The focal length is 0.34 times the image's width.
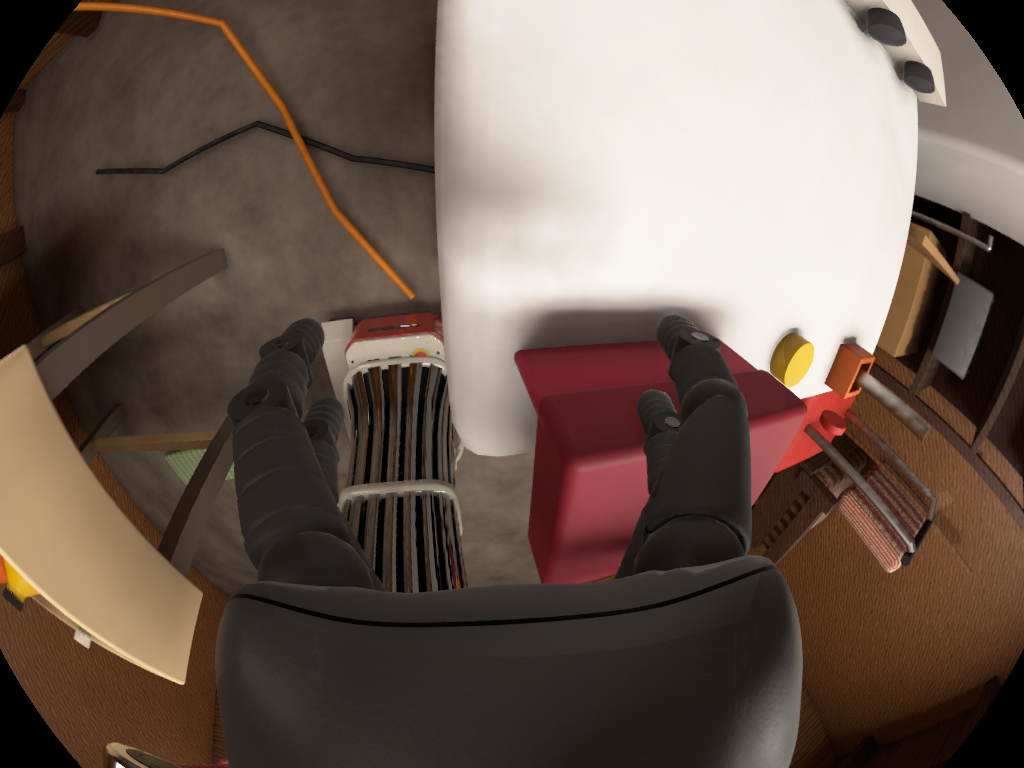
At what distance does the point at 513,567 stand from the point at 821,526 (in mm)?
2211

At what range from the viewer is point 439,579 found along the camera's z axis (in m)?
0.49

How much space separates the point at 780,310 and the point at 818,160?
0.566 ft

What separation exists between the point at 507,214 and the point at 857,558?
2.75 m

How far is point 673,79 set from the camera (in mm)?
157

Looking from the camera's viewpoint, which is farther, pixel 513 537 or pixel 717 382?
pixel 513 537

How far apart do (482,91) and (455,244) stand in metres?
0.10

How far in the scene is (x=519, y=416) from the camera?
0.29m

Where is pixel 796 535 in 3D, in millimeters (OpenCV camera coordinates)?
(1473, 784, 1251)

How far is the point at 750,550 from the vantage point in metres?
2.27

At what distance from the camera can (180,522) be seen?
0.53 m

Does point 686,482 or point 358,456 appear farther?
point 358,456

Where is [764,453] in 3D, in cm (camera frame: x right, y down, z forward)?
(17.9, 4.9, 19.7)

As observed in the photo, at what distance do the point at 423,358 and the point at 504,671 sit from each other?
90.2cm

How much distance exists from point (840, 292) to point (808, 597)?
277.7cm

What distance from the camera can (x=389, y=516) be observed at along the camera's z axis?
1.934 feet

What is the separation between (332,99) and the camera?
25.79 inches

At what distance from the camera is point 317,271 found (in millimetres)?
926

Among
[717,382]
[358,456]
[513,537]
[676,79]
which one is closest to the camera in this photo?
[717,382]

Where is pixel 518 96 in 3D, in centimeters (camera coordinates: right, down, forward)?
(0.4, -17.1, 15.7)

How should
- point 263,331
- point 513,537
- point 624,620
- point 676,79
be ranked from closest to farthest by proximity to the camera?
point 624,620 → point 676,79 → point 263,331 → point 513,537

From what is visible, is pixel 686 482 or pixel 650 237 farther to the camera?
pixel 650 237

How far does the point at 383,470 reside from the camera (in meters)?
0.71
